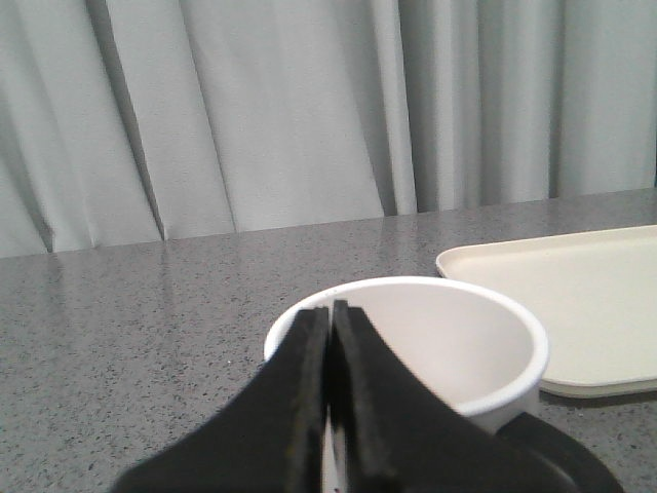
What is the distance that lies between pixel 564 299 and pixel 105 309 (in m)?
0.377

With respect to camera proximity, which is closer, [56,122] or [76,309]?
[76,309]

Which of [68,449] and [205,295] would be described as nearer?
[68,449]

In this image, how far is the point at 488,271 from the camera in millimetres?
434

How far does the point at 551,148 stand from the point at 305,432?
68.2 cm

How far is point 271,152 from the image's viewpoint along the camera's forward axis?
2.055 ft

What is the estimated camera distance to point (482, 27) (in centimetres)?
63.2

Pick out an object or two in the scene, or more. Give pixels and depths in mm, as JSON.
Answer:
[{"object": "white mug", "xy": [452, 345], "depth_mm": 206}]

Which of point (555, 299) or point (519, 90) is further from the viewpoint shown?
point (519, 90)

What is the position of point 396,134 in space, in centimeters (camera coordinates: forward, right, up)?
(62.7, 8.4, 11.2)

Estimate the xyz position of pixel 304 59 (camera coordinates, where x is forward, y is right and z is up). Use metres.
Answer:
(0.583, -0.029, 0.190)

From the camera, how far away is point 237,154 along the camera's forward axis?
0.629 meters

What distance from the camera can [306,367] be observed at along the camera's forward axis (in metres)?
0.088

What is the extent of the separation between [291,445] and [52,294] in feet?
1.667

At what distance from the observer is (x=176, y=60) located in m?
0.568

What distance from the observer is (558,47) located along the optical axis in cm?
64.0

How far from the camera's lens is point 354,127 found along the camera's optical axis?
2.031 ft
